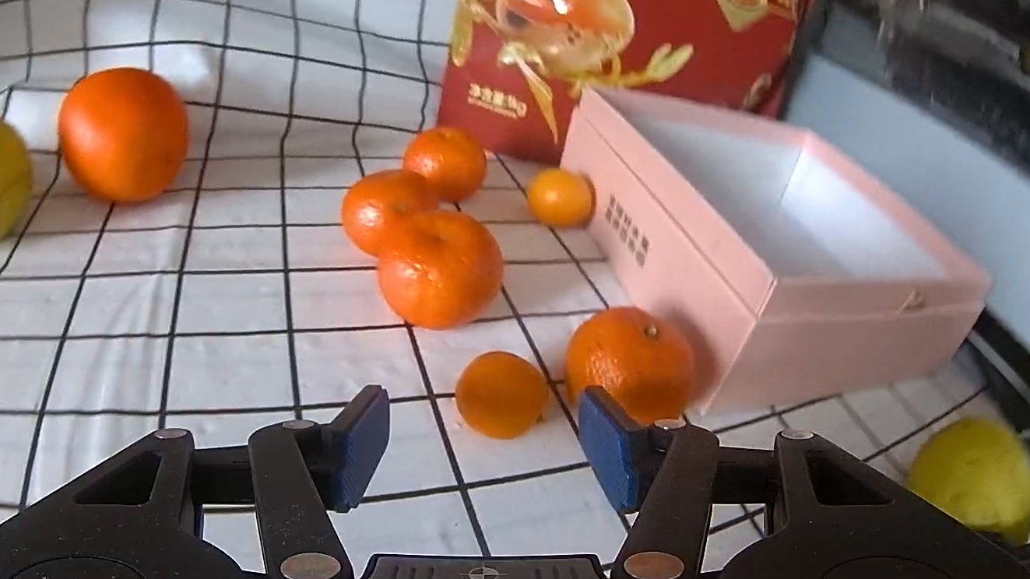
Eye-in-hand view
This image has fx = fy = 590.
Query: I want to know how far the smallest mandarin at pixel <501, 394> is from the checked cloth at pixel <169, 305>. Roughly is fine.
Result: Estimated: 14 cm.
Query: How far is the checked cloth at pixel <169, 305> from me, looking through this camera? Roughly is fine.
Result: Around 21 cm.
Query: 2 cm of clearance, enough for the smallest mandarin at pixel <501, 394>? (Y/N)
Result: N.
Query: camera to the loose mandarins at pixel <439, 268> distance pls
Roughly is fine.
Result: Roughly 21 cm.
